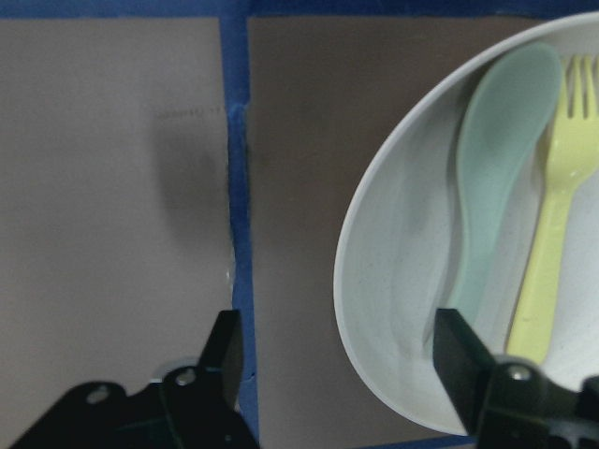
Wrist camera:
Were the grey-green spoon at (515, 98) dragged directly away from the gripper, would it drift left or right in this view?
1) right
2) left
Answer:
1) right
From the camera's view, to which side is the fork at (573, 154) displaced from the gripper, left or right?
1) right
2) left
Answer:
1) right
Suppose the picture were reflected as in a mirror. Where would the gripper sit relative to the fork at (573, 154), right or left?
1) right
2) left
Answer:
1) right
